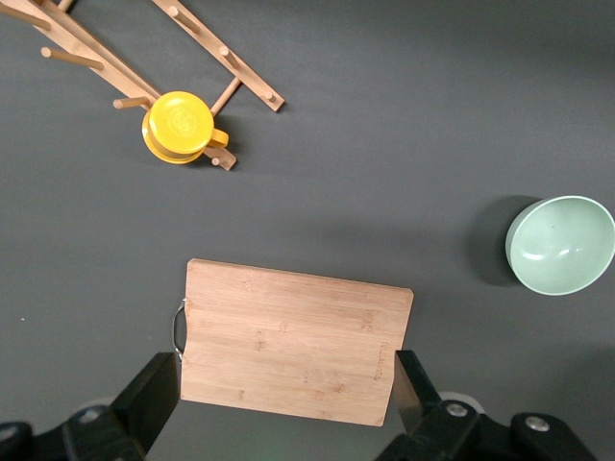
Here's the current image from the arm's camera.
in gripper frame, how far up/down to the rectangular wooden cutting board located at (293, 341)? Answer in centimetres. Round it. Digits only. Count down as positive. 13
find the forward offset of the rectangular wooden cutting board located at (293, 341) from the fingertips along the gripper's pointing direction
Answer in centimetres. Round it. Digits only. 39
